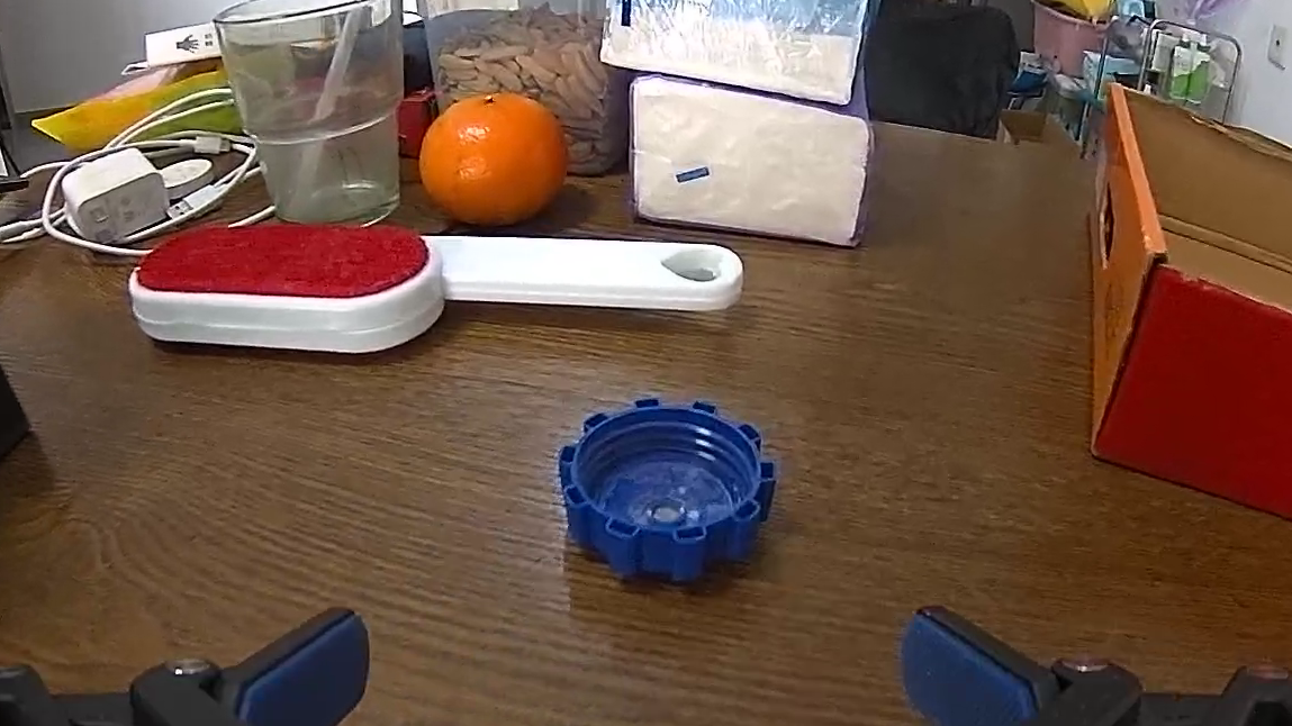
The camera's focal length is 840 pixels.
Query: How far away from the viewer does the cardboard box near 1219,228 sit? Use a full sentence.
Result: The cardboard box near 1219,228 is at a depth of 0.367 metres.
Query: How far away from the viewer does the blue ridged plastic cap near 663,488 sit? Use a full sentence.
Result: The blue ridged plastic cap near 663,488 is at a depth of 0.227 metres.
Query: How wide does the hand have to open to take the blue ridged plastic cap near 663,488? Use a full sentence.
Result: The physical width of the blue ridged plastic cap near 663,488 comes out to 0.053 metres.
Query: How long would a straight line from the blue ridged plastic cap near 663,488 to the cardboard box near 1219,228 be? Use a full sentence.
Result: In the real scene, the blue ridged plastic cap near 663,488 and the cardboard box near 1219,228 are separated by 0.356 metres, point to point.
